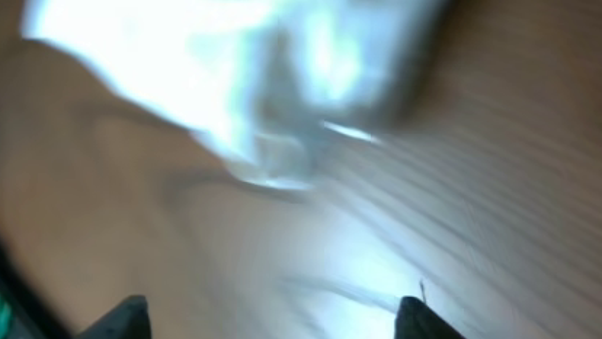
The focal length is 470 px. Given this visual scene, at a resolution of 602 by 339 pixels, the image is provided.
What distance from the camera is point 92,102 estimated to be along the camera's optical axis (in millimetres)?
321

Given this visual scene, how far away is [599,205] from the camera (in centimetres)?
17.7

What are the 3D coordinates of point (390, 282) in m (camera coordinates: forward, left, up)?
(0.221, -0.041, -0.052)

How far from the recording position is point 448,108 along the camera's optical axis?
0.20 metres

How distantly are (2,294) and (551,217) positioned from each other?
39.8 cm

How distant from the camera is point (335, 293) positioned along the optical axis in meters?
0.24

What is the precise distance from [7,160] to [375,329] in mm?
338

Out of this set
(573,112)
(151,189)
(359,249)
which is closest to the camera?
(573,112)

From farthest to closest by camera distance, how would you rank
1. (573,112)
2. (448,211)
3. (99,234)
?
(99,234) → (448,211) → (573,112)

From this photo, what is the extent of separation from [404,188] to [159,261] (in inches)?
6.71

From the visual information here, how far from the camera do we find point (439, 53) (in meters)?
0.20

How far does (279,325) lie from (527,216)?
0.450 feet

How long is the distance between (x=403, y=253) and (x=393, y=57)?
8.8 cm

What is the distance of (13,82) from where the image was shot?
0.37 meters

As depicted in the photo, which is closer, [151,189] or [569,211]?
[569,211]

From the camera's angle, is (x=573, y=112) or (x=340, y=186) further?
(x=340, y=186)

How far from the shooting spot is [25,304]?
1.205ft

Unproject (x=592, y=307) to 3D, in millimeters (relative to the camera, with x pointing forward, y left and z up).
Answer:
(182, -108, -51)

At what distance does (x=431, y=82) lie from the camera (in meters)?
0.20

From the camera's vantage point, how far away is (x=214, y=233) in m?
0.27

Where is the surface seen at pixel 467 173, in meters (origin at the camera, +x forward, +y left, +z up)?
(0.199, -0.069, -0.002)

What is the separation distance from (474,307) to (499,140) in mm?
71

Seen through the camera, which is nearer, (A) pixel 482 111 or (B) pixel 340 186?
(A) pixel 482 111
